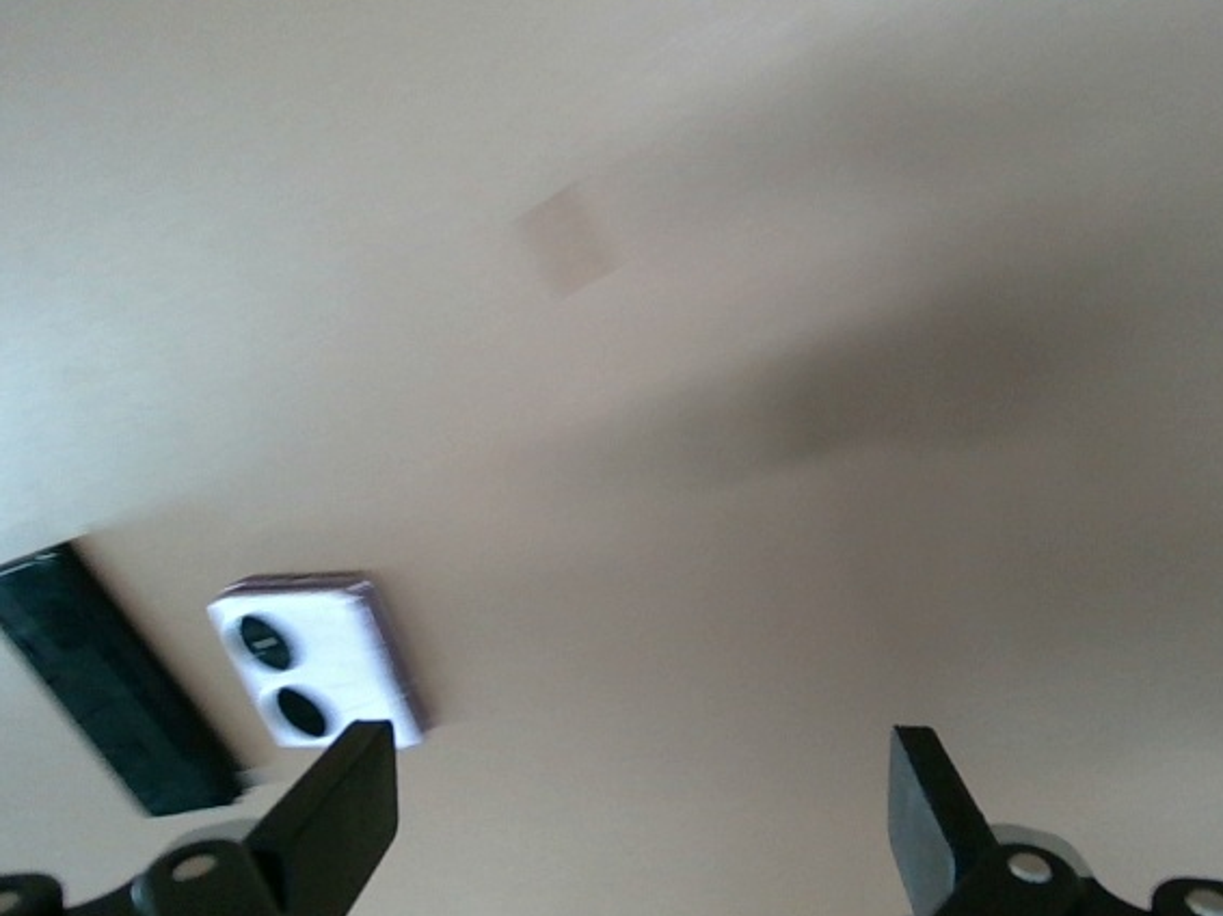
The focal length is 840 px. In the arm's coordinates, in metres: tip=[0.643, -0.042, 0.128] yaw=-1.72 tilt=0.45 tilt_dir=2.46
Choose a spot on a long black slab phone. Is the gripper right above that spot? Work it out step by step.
Long black slab phone: at (106, 677)
Where the gripper would land: (760, 431)
Error right in the picture ≈ -0.319 m
Error up in the picture ≈ -0.160 m
Picture right, in the arm's axes = (cos(yaw), sin(yaw)) = (cos(-1.72), sin(-1.72)) = (-0.149, -0.989)
Picture up, in the arm's axes = (-sin(yaw), cos(yaw)) = (0.989, -0.149)
Move = error right * picture right + error up * picture up = -0.319 * (-0.149, -0.989) + (-0.160) * (0.989, -0.149) = (-0.111, 0.339) m
Target = tip + move = (0.643, -0.042) + (-0.111, 0.339) = (0.532, 0.297) m
Length of the move = sqrt((-0.111)^2 + 0.339^2) = 0.357 m
Lined up (within 0.02 m)? 0.357 >= 0.02, so no
